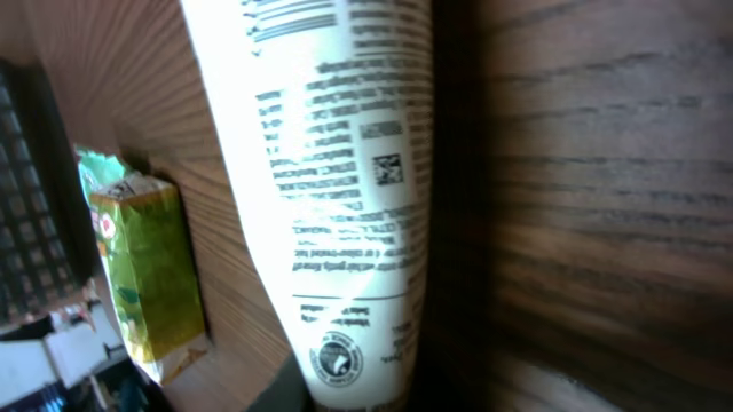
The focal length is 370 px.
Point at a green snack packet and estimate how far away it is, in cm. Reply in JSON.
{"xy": [135, 205], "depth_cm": 21.6}
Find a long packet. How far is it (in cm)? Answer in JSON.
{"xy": [316, 66], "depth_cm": 6.0}
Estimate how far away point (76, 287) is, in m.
0.572
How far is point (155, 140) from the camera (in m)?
0.244
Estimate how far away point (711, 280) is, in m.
0.060
